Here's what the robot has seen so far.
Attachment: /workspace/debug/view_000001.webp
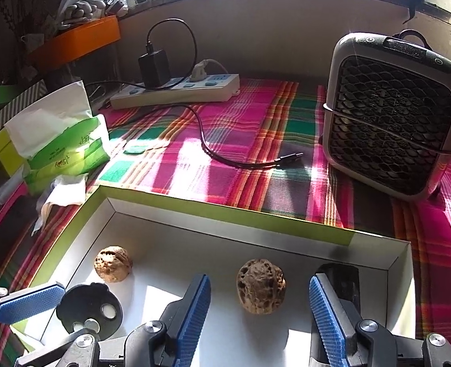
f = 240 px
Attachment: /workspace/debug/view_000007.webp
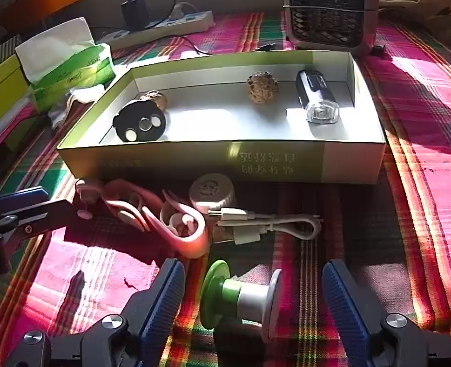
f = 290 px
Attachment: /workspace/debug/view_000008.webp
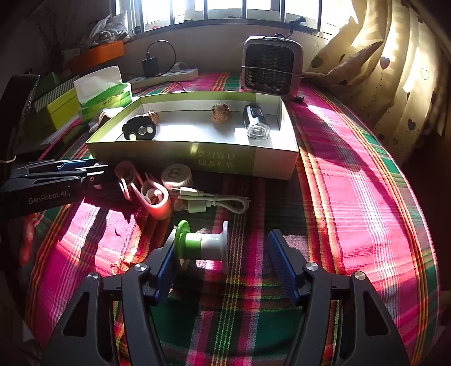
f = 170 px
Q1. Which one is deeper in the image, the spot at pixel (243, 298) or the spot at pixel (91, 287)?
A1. the spot at pixel (243, 298)

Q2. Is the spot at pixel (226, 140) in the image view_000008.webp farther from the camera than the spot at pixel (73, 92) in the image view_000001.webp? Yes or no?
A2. no

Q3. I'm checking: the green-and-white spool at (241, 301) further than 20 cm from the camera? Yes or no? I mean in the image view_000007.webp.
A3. no

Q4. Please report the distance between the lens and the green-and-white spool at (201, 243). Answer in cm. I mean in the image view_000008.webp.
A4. 9.8 cm

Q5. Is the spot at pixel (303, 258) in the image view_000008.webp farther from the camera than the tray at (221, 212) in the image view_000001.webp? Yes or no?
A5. no

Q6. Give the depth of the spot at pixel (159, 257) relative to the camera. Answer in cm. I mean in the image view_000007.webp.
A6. 16.3 cm

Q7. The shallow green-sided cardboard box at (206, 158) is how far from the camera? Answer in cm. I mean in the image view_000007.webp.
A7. 18.0 cm

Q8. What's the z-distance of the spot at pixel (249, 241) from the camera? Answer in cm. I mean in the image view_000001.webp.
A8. 16.5 cm

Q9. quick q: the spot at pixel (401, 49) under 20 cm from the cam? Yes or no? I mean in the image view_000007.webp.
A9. no

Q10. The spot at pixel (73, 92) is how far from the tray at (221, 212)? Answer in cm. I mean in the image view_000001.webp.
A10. 27.8 cm

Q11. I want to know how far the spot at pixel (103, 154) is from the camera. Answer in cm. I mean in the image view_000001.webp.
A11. 28.6 cm

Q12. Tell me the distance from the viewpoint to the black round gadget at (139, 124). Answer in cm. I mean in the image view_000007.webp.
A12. 22.5 cm

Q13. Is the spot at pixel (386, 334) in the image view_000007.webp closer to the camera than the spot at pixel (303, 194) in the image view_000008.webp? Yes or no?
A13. yes

